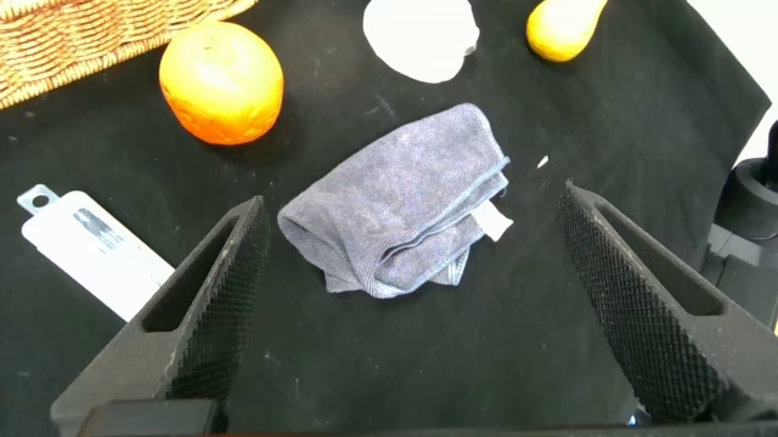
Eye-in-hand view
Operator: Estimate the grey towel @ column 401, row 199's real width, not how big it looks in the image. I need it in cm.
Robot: 12.0
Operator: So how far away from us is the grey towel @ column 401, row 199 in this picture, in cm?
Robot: 28.3
